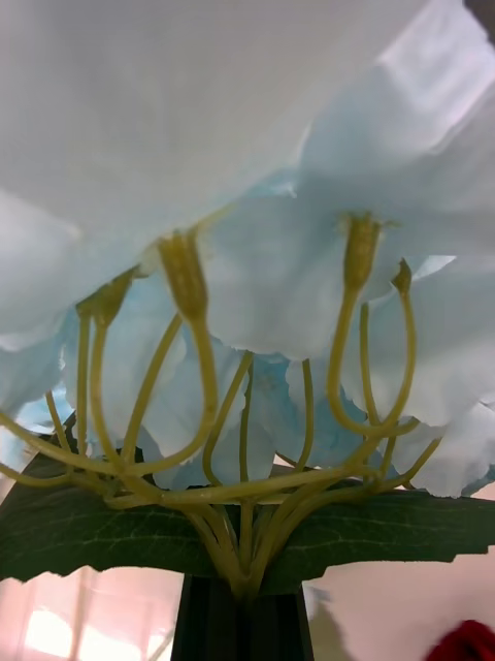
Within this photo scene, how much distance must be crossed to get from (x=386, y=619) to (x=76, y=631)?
26.9 cm

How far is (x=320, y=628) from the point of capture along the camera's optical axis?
0.35m

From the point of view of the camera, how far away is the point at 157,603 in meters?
0.35

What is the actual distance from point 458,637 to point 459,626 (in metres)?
0.01

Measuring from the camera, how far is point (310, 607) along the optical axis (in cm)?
35.2

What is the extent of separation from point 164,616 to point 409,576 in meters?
0.22

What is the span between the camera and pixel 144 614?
0.35m

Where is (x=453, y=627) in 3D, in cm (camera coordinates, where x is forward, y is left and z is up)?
(34.4, -17.9, -25.5)

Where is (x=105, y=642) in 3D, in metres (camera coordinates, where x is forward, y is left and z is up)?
(0.344, 0.120, -0.269)

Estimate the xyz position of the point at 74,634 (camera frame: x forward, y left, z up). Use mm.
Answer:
(346, 148, -263)

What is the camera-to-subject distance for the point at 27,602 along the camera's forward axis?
0.35 m

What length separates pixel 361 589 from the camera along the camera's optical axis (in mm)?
354

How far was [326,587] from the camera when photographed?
1.165 feet

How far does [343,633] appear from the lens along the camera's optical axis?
1.138 feet

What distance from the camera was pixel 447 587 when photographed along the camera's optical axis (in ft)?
1.15
